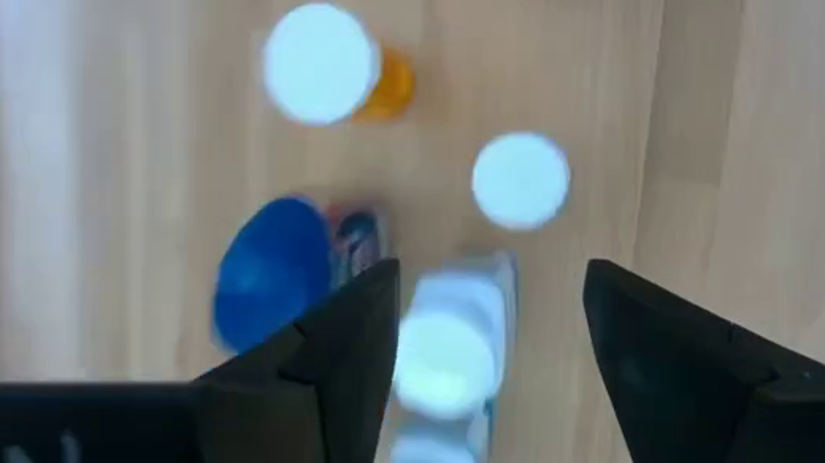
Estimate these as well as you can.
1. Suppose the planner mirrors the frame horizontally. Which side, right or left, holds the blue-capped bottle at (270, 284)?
right
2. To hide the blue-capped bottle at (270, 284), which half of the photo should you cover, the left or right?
left
